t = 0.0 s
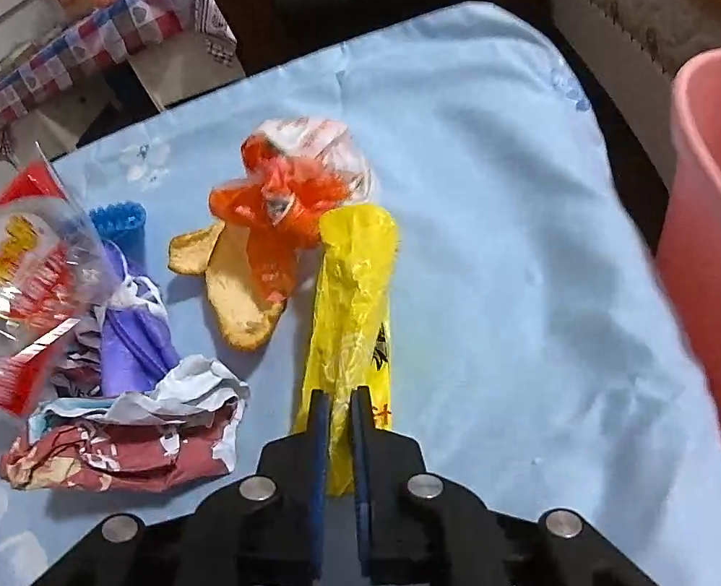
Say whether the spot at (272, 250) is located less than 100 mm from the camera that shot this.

No

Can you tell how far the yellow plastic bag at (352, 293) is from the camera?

About 132 mm

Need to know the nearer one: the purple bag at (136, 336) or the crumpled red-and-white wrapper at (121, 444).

The crumpled red-and-white wrapper

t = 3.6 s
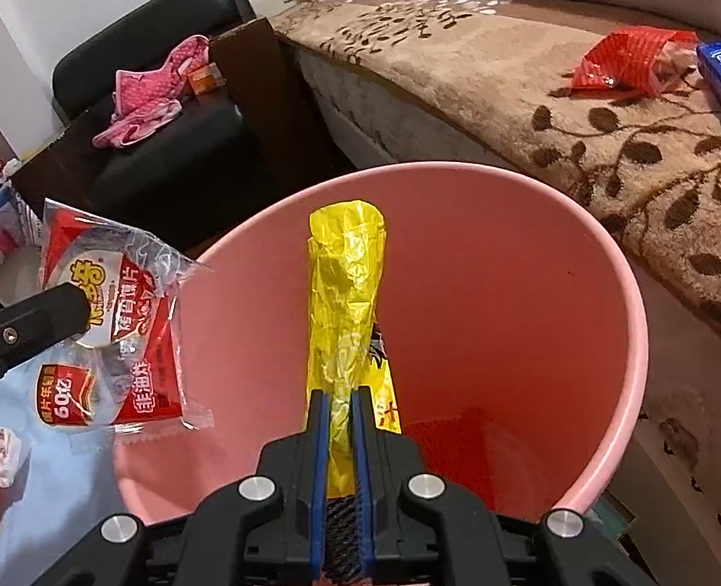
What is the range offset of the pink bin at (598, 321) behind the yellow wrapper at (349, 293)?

About 27 mm

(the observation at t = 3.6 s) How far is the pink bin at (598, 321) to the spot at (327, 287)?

About 108 mm

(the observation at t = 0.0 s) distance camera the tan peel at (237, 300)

About 172 mm

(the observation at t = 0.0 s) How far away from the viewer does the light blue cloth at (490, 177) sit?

About 188 mm

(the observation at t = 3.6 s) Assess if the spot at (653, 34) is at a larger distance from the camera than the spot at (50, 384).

Yes

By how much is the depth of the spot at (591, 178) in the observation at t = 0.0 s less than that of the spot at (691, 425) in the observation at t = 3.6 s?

60 mm

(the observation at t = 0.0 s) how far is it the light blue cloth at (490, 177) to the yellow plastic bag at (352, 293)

About 97 mm

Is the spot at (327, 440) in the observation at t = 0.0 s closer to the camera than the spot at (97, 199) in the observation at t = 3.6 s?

Yes

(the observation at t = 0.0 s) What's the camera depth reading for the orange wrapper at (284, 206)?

About 150 mm

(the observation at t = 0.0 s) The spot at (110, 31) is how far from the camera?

About 1075 mm

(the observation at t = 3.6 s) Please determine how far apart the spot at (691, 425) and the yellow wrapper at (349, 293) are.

About 255 mm

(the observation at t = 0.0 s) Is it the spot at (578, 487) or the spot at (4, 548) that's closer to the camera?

The spot at (578, 487)

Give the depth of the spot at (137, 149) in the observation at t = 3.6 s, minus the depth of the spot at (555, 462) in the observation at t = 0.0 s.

1045 mm

